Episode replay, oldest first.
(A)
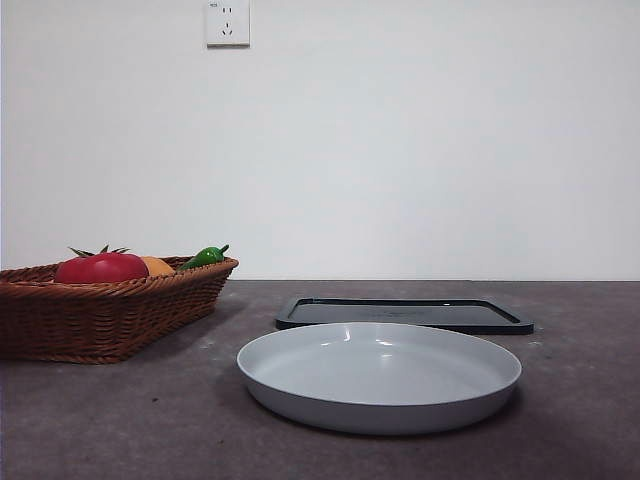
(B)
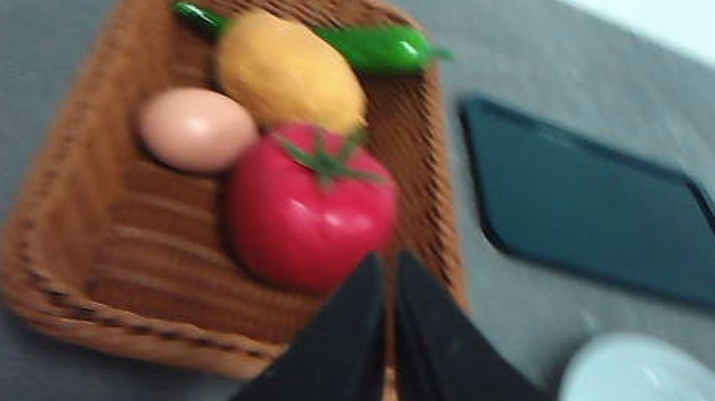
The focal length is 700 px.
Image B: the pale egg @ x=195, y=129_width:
5.9 cm
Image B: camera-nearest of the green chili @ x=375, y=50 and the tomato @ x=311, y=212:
the tomato
